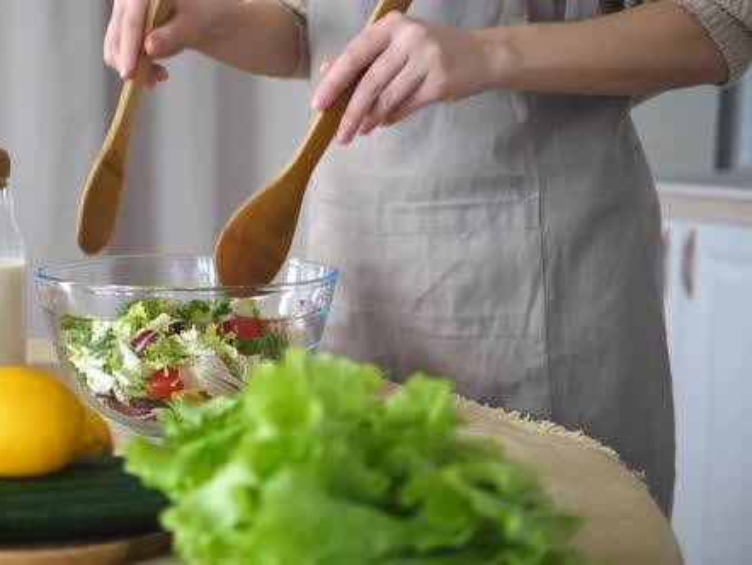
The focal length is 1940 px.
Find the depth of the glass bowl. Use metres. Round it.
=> 1.4 metres from the camera.
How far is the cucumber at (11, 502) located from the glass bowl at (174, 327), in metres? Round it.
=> Roughly 0.3 metres in a straight line.
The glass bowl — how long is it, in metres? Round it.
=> around 0.2 metres
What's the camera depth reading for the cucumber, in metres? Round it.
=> The camera is 1.1 metres from the cucumber.
